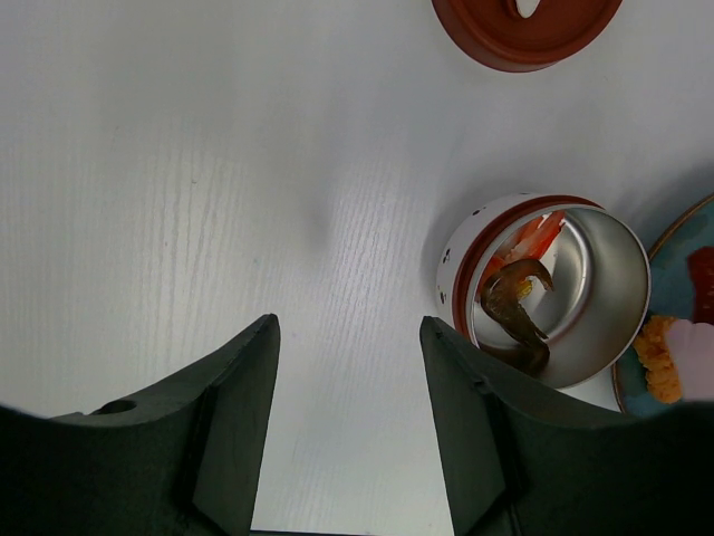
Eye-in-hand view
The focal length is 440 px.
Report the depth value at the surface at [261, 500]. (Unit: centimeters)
30.8cm
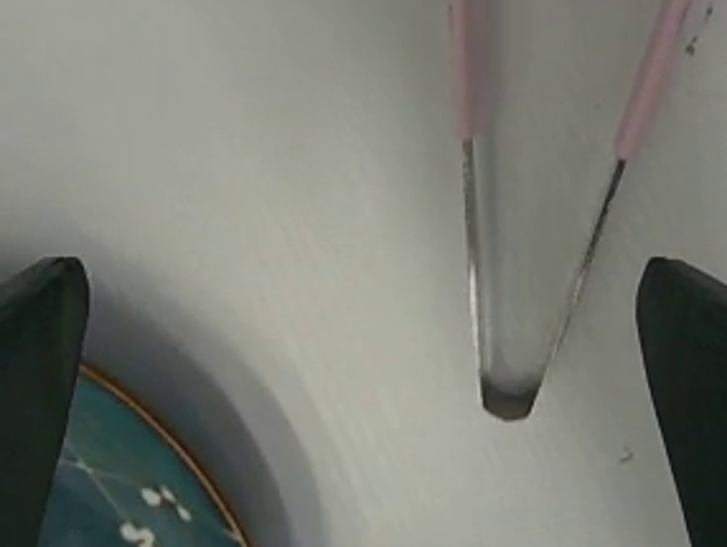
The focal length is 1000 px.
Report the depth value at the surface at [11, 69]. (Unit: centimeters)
30.4cm
